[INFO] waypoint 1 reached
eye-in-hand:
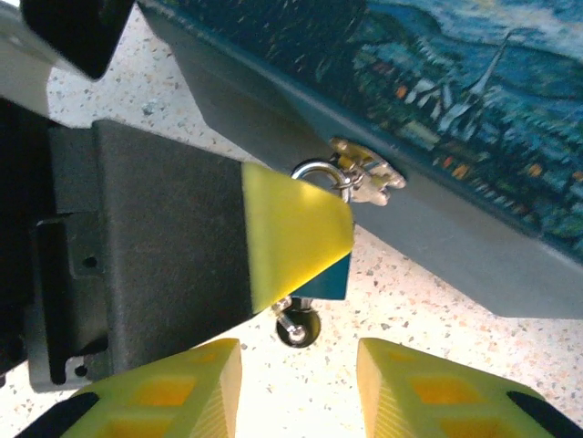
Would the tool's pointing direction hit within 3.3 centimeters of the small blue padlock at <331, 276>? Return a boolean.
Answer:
True
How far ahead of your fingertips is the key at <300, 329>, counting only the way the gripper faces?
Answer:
Around 1.5 centimeters
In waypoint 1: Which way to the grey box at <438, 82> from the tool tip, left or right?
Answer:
Right
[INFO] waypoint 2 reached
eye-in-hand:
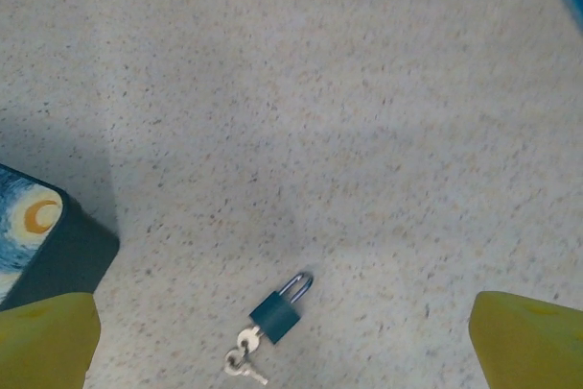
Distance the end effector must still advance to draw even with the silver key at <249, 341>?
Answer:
Around 10.0 centimeters
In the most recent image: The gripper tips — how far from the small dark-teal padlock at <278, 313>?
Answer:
Around 15.5 centimeters
